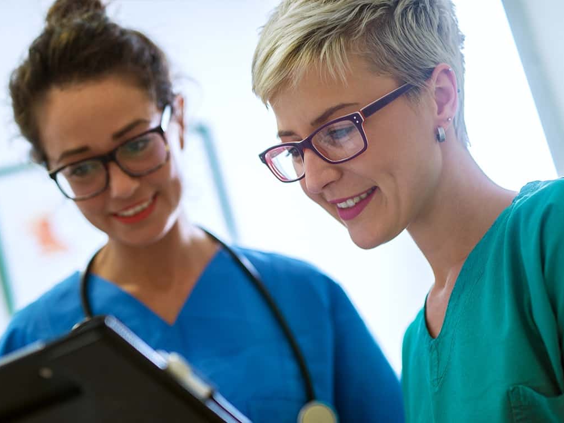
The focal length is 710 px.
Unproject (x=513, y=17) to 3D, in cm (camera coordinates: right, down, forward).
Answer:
(43, -36, 131)

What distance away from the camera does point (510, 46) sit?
128cm

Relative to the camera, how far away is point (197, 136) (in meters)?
2.60

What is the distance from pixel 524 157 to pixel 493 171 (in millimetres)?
73

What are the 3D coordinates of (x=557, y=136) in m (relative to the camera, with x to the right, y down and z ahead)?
(0.51, -0.14, 1.31)

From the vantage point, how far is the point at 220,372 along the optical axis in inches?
47.1

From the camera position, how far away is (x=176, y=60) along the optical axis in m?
1.44

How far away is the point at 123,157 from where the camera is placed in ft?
3.90

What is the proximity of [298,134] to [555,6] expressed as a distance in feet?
2.57

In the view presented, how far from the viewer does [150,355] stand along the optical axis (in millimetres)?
594

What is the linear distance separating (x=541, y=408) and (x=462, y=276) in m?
0.20

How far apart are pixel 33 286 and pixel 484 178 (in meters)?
2.02

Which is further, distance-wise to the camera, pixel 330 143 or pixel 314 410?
pixel 314 410

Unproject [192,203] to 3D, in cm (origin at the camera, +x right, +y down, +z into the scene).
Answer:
(-31, -3, 250)

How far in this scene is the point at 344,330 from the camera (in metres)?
1.28

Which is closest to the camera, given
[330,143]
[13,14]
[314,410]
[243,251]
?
[330,143]

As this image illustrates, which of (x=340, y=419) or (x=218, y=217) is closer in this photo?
(x=340, y=419)

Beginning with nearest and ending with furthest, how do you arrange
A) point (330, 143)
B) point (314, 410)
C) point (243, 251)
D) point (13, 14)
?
point (330, 143) → point (314, 410) → point (243, 251) → point (13, 14)

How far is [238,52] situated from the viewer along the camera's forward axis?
2.28 m

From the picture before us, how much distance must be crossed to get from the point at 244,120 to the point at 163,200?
1.24 m

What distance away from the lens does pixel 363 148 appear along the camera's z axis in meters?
0.76

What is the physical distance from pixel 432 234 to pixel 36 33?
0.90 meters

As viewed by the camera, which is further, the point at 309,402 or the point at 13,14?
the point at 13,14
